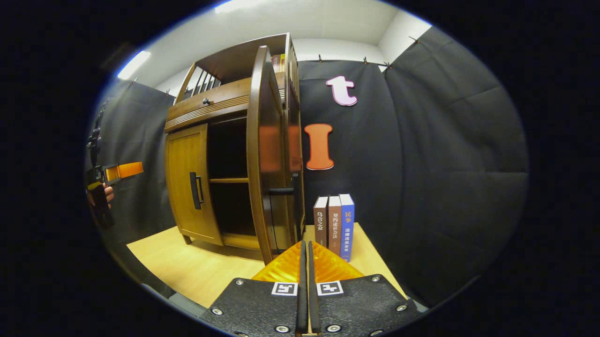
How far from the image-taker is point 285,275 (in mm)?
77

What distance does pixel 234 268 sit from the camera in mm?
434

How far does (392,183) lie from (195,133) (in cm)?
113.3

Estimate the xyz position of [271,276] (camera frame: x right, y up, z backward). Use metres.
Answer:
(-0.019, -0.078, -0.075)

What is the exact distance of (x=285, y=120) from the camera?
16.98 inches

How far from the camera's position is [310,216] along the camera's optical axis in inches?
37.85

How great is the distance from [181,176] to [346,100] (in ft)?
3.580

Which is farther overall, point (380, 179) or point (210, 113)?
point (380, 179)

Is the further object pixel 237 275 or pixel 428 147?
pixel 428 147

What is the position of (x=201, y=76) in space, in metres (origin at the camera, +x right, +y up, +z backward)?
(-0.717, 0.781, -0.672)

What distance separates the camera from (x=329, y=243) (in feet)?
1.561

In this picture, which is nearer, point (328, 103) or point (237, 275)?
point (237, 275)

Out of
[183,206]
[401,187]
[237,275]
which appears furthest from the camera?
[401,187]

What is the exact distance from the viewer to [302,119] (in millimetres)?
939

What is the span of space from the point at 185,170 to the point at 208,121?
244 millimetres

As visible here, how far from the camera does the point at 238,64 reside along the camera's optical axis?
689 mm

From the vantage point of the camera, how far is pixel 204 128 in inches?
18.00

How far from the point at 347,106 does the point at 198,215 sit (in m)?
1.117

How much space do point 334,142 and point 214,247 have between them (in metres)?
0.995

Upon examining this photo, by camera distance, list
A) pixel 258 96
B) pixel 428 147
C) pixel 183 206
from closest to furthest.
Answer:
pixel 258 96 < pixel 183 206 < pixel 428 147

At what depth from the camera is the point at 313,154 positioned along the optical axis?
3.067ft

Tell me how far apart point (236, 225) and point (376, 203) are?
0.870m

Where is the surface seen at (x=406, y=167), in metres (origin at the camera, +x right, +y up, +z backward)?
(0.716, 0.038, -0.837)
